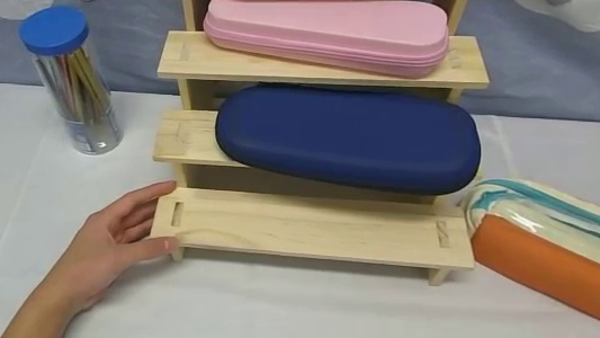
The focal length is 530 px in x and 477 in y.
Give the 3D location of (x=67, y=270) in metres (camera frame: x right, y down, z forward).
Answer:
(-0.211, 0.104, 0.471)

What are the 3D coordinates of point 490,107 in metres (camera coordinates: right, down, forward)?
(0.228, -0.086, 0.706)

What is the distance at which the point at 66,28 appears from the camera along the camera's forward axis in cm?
48.5

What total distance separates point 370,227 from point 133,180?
29.1 cm

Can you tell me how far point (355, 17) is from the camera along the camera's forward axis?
0.48m

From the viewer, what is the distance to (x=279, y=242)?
50.9cm

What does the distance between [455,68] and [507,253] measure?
0.19 metres

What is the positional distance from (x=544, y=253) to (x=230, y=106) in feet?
1.02

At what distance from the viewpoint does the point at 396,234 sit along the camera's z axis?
1.724 ft

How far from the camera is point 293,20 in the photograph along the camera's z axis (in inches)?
18.99

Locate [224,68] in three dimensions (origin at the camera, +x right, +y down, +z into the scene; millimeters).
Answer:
(-71, -105, 494)

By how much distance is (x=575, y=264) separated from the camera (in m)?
0.53

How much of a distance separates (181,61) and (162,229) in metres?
0.18

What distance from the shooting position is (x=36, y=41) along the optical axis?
47.6cm

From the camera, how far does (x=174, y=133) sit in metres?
0.52

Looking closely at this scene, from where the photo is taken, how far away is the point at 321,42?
483mm

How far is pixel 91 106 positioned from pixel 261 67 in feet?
0.85
